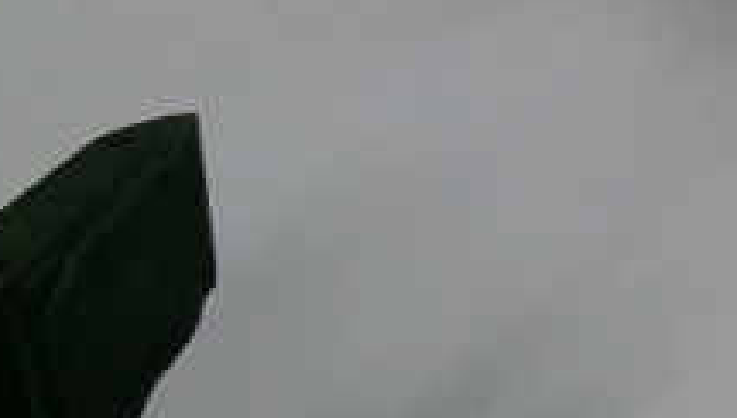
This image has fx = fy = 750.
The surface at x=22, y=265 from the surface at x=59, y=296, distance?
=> 4 mm
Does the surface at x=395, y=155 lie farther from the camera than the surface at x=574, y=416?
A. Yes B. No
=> A
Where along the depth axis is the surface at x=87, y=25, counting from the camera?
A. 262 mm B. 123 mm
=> A
